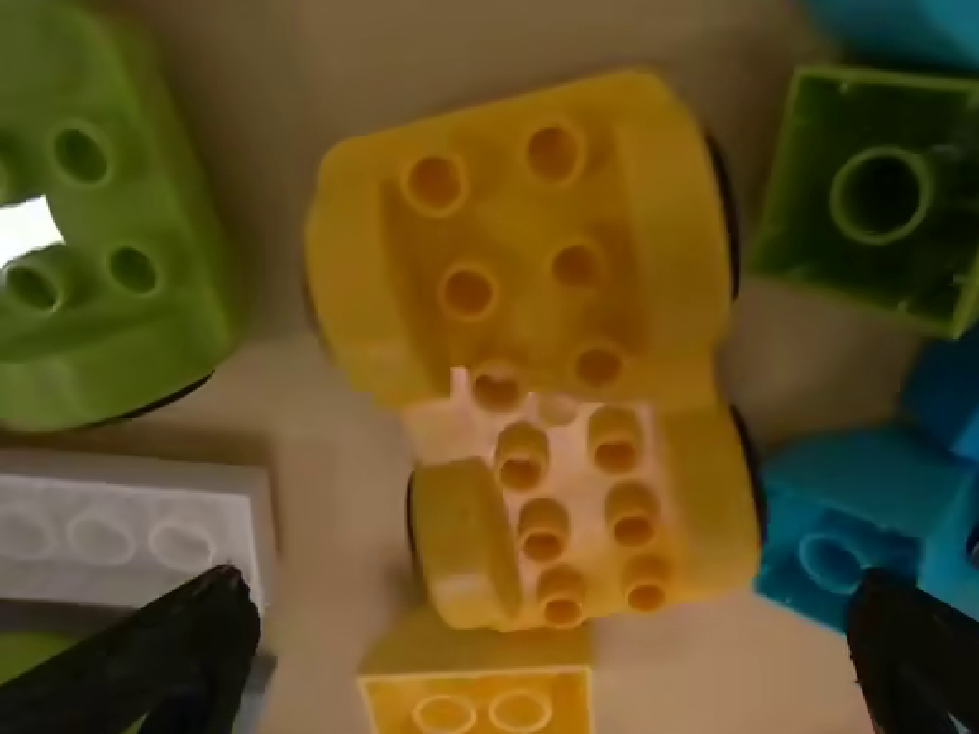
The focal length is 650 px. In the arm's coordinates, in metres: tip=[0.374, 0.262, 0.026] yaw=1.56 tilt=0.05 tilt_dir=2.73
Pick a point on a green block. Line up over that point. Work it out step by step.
Green block: pixel (895, 171)
Where the gripper would land: (544, 525)
Offset right in the image ≈ 0.052 m
Offset up in the image ≈ 0.059 m
Image right, in the arm's axes = (cos(yaw), sin(yaw)) = (cos(1.56), sin(1.56)) = (0.011, 1.000)
Image up, in the arm's axes = (-sin(yaw), cos(yaw)) = (-1.000, 0.011)
Move = offset right * image right + offset up * image up = 0.052 * (0.011, 1.000) + 0.059 * (-1.000, 0.011) = (-0.058, 0.053) m
Goal = tip + move = (0.374, 0.262) + (-0.058, 0.053) = (0.316, 0.315) m
Distance to move = sqrt((-0.058)^2 + 0.053^2) = 0.079 m
Lined up before moving (within 0.02 m)? 0.079 >= 0.02, so no
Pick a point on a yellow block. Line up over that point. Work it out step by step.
Yellow block: pixel (450, 695)
Where the gripper would land: (544, 525)
Offset right in the image ≈ -0.020 m
Offset up in the image ≈ -0.047 m
Image right, in the arm's axes = (cos(yaw), sin(yaw)) = (cos(1.56), sin(1.56)) = (0.011, 1.000)
Image up, in the arm's axes = (-sin(yaw), cos(yaw)) = (-1.000, 0.011)
Move = offset right * image right + offset up * image up = -0.020 * (0.011, 1.000) + (-0.047) * (-1.000, 0.011) = (0.047, -0.021) m
Goal = tip + move = (0.374, 0.262) + (0.047, -0.021) = (0.421, 0.241) m
Distance to move = sqrt(0.047^2 + (-0.021)^2) = 0.051 m
Lined up before moving (within 0.02 m)? 0.051 >= 0.02, so no
